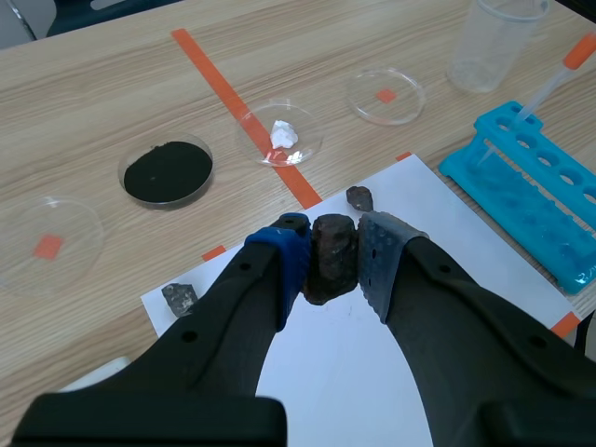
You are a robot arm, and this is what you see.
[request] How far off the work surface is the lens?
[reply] 27.8 cm
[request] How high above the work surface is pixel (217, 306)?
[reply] 19.5 cm
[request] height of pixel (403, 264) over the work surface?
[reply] 18.2 cm
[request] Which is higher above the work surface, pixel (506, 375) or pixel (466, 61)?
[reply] pixel (506, 375)
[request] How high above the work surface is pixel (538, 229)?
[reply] 1.7 cm
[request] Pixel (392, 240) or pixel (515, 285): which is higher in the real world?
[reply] pixel (392, 240)
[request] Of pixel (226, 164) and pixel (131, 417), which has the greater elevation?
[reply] pixel (131, 417)
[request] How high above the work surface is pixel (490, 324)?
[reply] 20.3 cm
